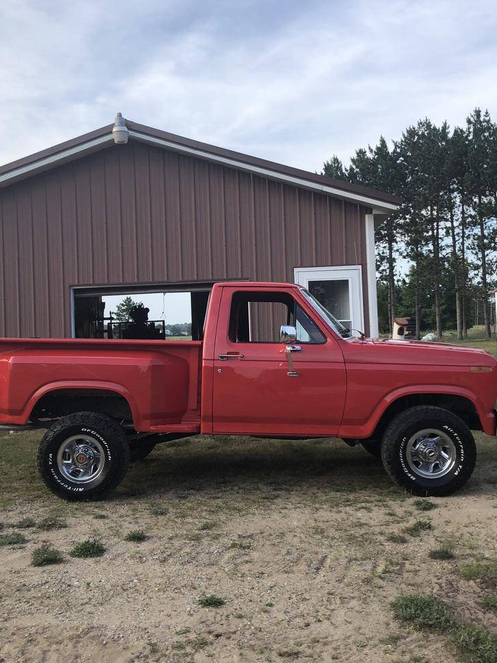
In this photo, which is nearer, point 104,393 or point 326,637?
point 326,637

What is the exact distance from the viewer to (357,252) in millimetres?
10337

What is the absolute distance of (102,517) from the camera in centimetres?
525

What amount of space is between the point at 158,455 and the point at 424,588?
4.71 m

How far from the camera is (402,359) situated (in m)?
5.73

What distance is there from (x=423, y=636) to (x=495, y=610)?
1.76 ft

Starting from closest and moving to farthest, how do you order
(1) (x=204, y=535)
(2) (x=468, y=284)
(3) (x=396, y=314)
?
(1) (x=204, y=535), (2) (x=468, y=284), (3) (x=396, y=314)

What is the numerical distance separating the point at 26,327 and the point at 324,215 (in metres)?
5.48

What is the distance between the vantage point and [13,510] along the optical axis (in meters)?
5.50

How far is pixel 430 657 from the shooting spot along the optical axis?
298 cm

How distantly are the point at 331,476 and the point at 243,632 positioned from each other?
11.3 feet

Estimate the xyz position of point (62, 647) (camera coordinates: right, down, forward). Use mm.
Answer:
(-943, 1600, 3117)

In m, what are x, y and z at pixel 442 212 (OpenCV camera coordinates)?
(14.15, -8.70, 44.68)

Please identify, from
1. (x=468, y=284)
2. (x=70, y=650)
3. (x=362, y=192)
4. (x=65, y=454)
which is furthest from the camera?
(x=468, y=284)

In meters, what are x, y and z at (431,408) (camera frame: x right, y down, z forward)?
(1.70, 0.71, 5.72)

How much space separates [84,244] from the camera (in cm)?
1053

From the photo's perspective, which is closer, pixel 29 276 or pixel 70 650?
pixel 70 650

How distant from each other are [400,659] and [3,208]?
9.80 metres

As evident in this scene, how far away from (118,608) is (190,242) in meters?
7.61

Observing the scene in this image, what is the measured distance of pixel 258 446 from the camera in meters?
8.30

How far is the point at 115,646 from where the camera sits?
3134mm

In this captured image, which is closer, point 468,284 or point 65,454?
point 65,454

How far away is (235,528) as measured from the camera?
4.91m
